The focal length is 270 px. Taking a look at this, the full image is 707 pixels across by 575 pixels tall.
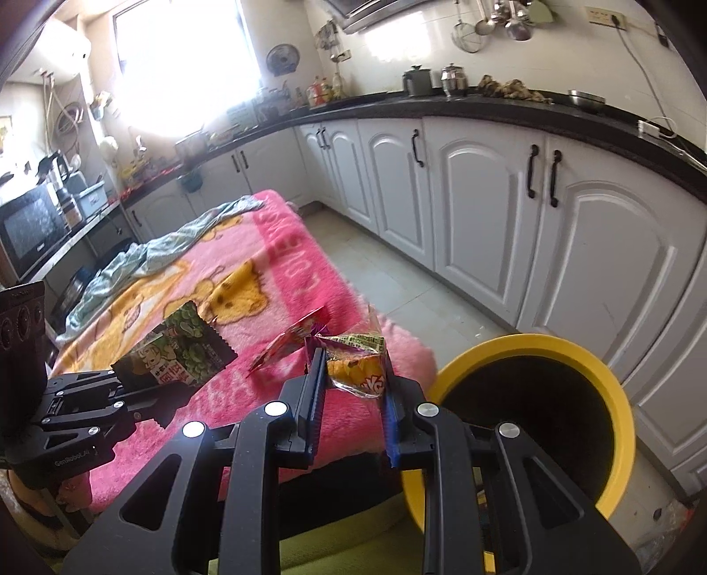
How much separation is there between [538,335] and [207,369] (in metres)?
0.35

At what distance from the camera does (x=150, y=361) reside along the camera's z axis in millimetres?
129

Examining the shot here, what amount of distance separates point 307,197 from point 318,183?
0.654 ft

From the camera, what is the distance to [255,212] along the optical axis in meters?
0.65

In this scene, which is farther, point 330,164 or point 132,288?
point 330,164

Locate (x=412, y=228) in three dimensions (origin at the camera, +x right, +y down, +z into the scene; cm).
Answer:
(24.3, -24.7, 103.6)

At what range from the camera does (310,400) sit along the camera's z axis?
0.08 m

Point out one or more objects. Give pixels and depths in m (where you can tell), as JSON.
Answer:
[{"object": "bin", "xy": [619, 442]}, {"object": "light blue cloth", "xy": [146, 256], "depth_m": 0.616}]

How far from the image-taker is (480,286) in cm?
82.6

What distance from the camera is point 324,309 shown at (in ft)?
0.91

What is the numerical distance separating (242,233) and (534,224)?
0.69m

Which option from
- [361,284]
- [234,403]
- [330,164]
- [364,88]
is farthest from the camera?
[364,88]

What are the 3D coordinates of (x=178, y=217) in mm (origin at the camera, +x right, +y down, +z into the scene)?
(-1137, -481, 1477)

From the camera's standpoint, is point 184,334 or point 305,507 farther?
point 305,507

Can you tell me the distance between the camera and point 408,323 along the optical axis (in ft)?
3.35

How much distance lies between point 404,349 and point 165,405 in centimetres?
21.5

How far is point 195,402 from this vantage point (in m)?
0.25

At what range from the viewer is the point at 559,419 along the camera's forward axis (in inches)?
10.47
